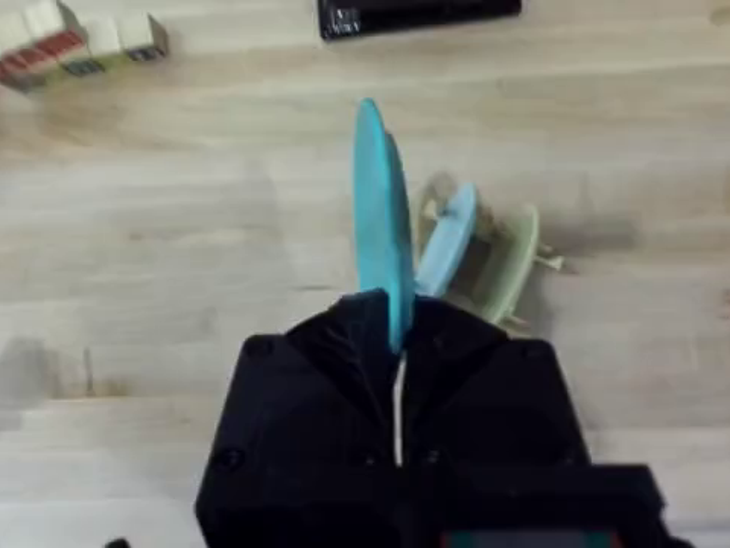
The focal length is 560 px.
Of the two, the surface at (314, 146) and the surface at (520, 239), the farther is the surface at (314, 146).
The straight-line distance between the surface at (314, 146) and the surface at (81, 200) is 22 centimeters.
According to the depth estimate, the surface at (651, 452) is 47 centimeters from the camera.
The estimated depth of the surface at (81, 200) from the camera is 53 centimeters.
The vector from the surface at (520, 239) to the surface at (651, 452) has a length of 23 centimeters.
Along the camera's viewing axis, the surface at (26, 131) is 54 centimeters out.
